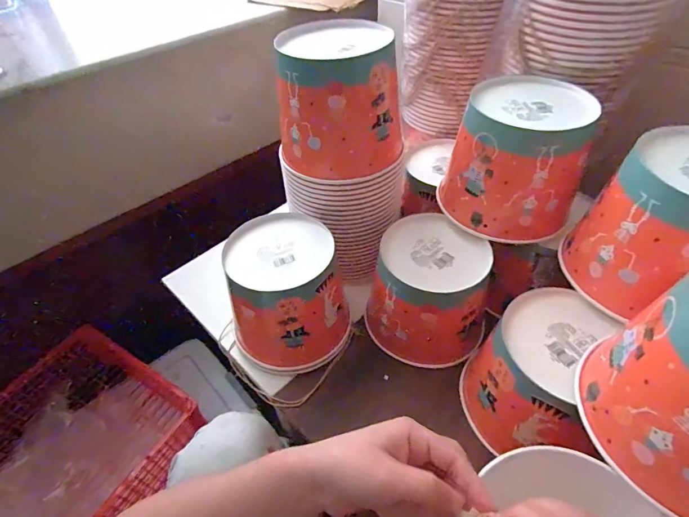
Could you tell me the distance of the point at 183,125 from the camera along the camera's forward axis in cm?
84.3

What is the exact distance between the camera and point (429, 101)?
623 millimetres

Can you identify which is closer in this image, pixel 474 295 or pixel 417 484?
pixel 417 484

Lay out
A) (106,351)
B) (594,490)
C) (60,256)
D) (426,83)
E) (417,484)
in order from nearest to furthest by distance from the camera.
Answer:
(417,484) → (594,490) → (426,83) → (60,256) → (106,351)

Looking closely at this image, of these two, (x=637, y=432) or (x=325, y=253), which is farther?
(x=325, y=253)

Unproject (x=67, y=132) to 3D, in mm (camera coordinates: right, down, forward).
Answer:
(-455, -207, 639)

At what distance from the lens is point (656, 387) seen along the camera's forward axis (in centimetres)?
25.5

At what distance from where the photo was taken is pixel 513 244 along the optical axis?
468 mm

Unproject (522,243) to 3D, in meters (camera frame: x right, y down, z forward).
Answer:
(0.213, -0.019, 0.466)

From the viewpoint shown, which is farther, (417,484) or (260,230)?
(260,230)

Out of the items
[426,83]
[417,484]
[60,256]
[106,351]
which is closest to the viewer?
[417,484]

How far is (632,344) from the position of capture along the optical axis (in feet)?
0.924

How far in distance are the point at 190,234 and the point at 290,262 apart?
24.56 inches

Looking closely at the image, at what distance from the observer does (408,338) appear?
1.603ft

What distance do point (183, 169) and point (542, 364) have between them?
0.834 metres

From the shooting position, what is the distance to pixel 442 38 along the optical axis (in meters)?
0.553

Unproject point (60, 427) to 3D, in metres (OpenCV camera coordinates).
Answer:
(-0.587, 0.350, 0.805)

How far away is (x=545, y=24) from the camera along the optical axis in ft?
1.467

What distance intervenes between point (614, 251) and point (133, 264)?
92.6cm

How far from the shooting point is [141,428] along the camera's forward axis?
0.892 m

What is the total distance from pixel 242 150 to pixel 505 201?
723mm

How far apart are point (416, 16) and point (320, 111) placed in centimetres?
26.4

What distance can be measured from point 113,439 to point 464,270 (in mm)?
849
